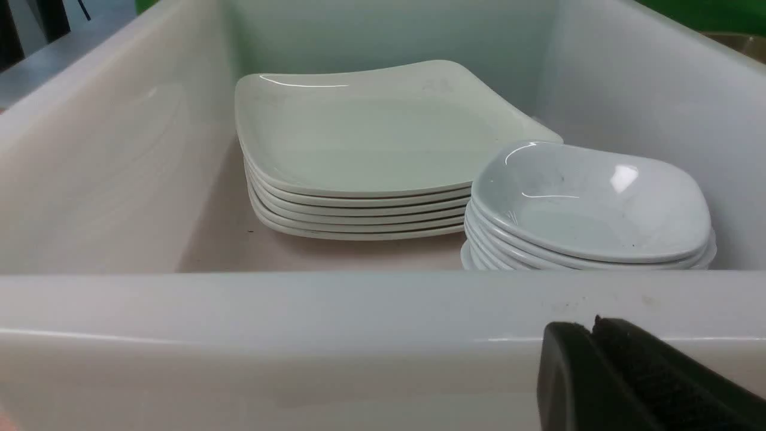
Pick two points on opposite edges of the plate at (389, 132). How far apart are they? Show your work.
True span ≈ 23.5 cm
Edge pixels: (241, 142), (532, 119)
Apparent span = √((532 - 241)² + (142 - 119)²) = 292 px
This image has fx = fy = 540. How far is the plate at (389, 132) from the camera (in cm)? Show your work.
Depth = focal length · true span / apparent span = 540 · 23.5 / 292 = 43.5 cm
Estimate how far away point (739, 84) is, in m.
0.295
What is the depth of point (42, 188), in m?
0.232
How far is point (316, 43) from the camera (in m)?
0.564
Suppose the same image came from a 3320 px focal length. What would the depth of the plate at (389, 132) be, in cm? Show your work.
Depth = focal length · true span / apparent span = 3320 · 23.5 / 292 = 267.2 cm
